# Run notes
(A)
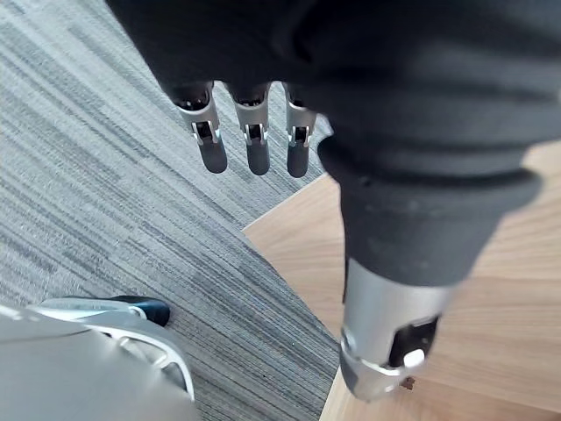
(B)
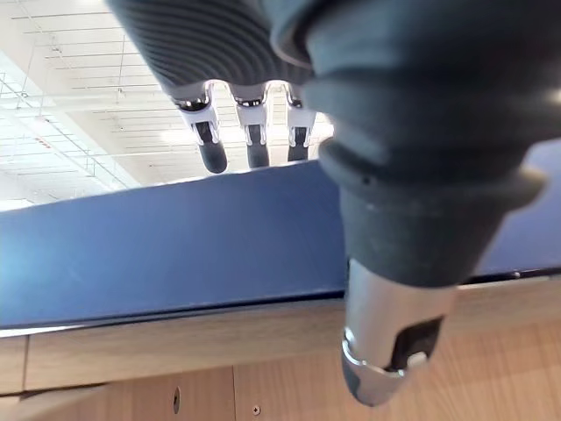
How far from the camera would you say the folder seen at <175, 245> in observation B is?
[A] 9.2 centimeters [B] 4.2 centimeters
A

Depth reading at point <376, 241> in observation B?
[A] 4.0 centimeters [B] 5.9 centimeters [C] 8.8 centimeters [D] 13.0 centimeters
B

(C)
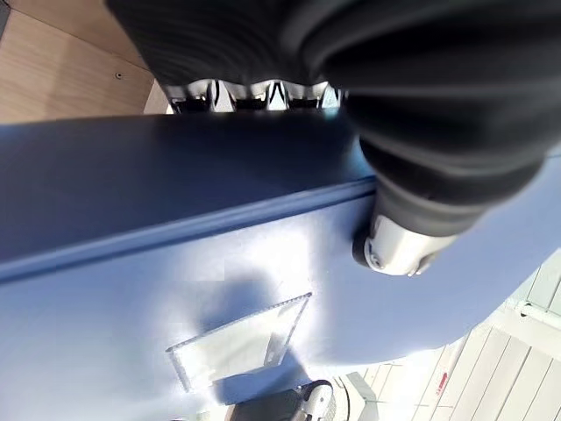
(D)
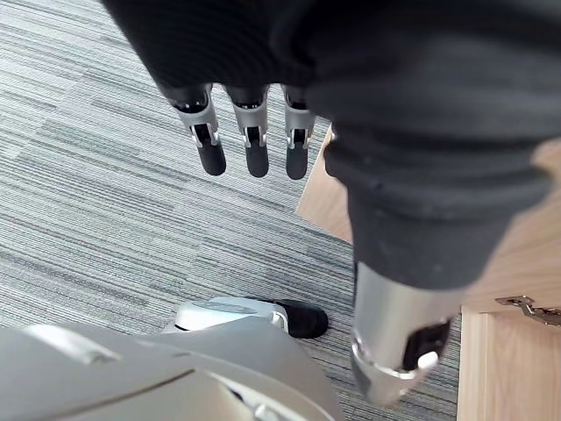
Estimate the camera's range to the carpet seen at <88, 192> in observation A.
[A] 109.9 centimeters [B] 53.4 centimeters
B

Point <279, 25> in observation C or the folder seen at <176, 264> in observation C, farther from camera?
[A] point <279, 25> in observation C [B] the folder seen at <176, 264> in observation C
B

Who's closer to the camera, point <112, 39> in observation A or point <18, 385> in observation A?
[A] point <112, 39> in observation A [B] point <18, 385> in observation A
B

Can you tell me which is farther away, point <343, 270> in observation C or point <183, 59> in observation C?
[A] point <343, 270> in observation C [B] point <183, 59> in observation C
A

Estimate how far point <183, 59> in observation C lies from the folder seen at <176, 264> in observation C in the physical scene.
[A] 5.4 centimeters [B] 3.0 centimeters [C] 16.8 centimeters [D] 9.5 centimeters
A

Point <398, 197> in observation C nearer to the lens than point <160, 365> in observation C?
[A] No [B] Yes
B

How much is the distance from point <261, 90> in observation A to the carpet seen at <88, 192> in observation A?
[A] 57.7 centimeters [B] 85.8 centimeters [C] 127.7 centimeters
A

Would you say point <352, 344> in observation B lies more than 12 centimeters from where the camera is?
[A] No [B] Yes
A

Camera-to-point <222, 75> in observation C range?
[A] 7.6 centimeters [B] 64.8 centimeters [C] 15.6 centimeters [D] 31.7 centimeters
A

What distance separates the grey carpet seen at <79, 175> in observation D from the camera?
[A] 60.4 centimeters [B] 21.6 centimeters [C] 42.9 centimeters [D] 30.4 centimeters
A

